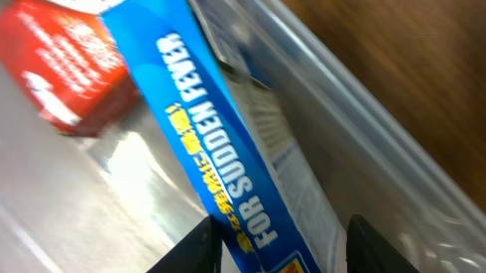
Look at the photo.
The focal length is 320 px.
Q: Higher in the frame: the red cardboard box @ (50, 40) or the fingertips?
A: the red cardboard box @ (50, 40)
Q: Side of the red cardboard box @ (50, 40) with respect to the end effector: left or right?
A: left
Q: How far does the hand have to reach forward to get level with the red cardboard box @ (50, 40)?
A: 81 mm
